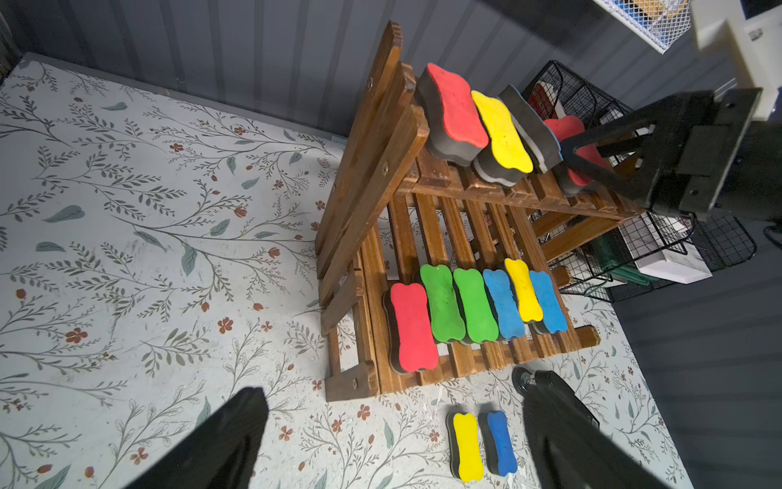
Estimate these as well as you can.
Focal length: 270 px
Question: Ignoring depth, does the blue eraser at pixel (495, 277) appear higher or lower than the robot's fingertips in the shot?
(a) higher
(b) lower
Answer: a

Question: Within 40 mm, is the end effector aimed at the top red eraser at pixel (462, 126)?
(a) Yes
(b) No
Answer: b

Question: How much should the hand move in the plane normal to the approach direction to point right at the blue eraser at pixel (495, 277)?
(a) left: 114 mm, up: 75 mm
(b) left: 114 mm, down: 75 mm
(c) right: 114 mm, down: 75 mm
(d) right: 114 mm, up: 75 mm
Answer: c

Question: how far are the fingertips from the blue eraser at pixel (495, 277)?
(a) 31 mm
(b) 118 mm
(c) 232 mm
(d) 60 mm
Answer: c

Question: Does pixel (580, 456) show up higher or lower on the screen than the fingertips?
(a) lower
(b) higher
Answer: a

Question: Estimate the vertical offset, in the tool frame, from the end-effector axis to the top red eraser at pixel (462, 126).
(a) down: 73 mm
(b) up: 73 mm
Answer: b

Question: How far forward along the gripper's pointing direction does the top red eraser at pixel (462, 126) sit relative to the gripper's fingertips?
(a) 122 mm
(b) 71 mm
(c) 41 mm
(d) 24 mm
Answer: a

